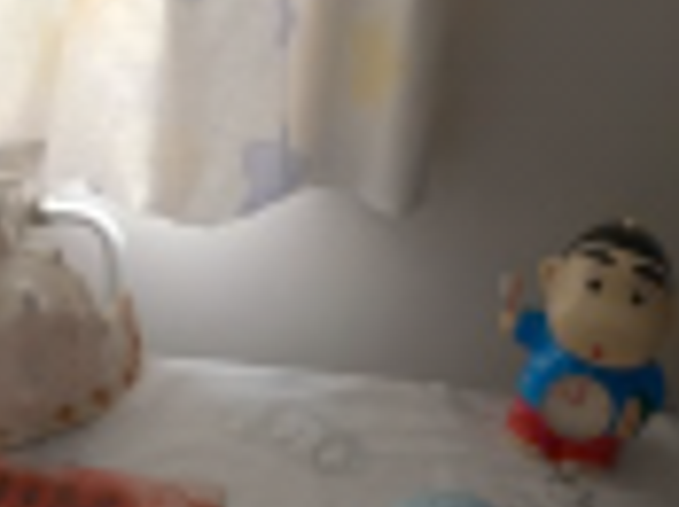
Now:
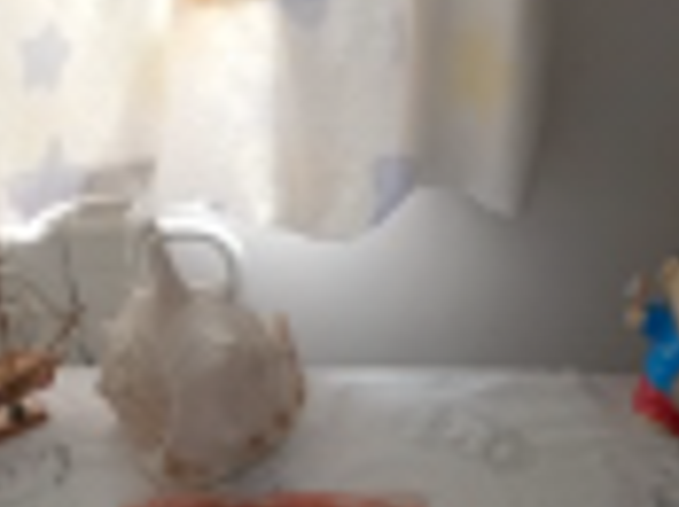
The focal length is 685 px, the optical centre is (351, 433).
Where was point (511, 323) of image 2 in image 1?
[404, 345]
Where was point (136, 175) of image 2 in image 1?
[30, 153]
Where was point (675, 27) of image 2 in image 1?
[600, 32]
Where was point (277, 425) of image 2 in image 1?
[93, 400]
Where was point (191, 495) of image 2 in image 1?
out of view
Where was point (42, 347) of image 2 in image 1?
out of view
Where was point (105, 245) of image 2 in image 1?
out of view
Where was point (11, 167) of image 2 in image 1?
out of view
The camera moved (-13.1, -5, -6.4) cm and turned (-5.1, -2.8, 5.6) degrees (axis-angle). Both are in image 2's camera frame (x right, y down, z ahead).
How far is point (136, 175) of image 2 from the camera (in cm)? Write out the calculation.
Match in image 1: (30, 153)
Lens distortion: too large to triangulate
Depth by eye ~ 78.3 cm
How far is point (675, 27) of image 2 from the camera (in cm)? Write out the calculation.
Match in image 1: (600, 32)
Lens distortion: too large to triangulate
Depth by eye ~ 67.1 cm
